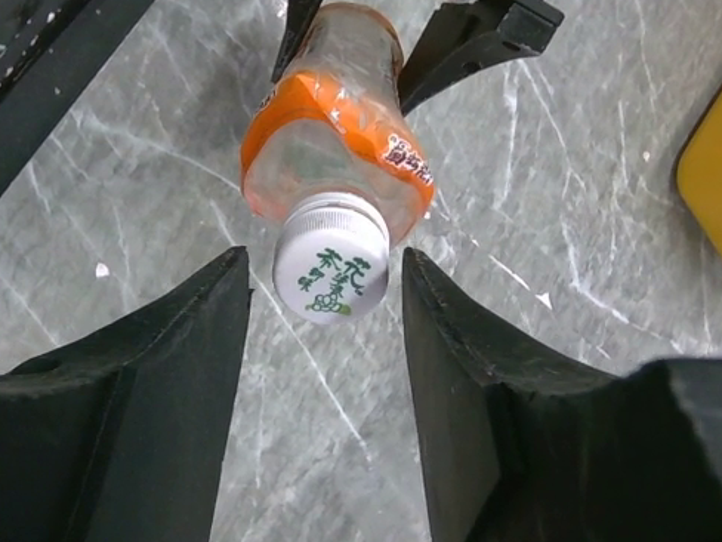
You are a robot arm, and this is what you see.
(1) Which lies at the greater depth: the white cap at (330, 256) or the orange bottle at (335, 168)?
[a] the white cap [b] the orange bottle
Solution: [b]
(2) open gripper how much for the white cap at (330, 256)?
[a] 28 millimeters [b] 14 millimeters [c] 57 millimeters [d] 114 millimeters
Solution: [a]
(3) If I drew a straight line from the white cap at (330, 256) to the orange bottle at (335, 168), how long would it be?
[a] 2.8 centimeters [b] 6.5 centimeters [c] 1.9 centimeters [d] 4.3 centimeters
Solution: [d]
